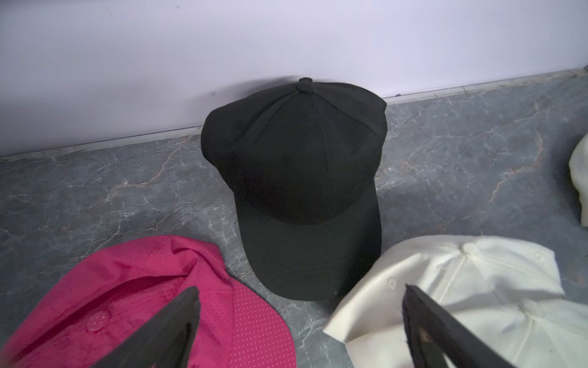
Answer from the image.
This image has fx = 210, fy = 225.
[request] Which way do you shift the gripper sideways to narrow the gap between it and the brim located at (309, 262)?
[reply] Right
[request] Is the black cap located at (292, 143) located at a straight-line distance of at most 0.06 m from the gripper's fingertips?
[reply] No
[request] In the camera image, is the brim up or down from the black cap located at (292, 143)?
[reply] Down
